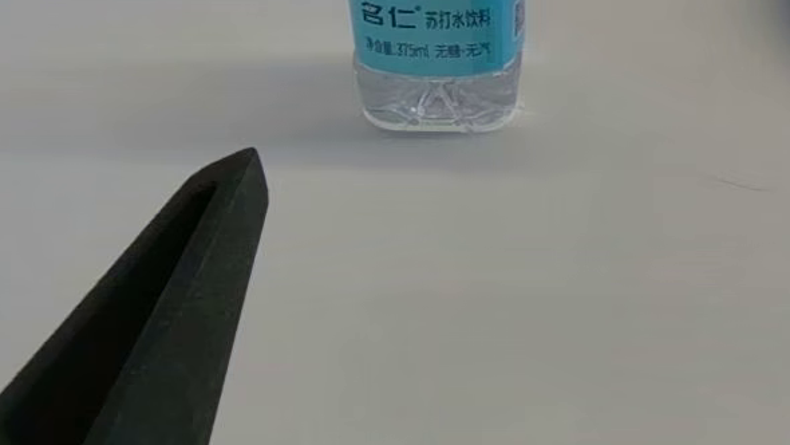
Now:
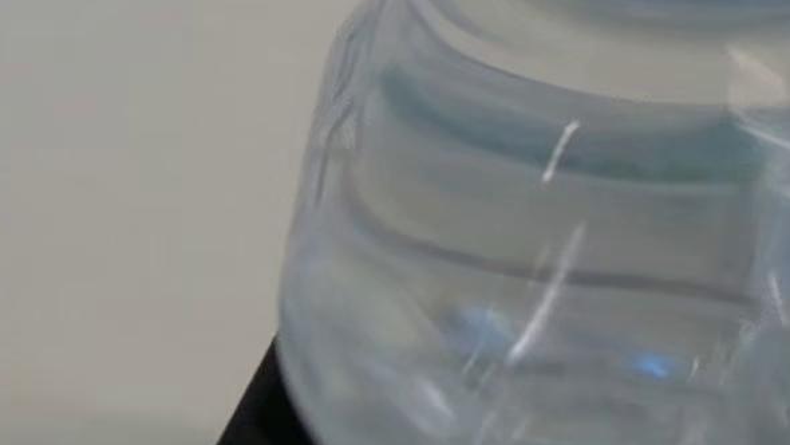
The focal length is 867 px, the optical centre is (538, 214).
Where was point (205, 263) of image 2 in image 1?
out of view
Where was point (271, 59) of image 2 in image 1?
out of view
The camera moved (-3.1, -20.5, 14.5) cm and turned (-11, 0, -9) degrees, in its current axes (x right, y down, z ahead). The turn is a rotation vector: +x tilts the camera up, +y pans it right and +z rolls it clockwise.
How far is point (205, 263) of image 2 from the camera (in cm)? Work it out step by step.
In image 1: out of view, so can't triangulate
Depth ~ 21.3 cm
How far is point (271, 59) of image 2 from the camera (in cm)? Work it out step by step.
In image 1: out of view, so can't triangulate
Depth ~ 25.9 cm
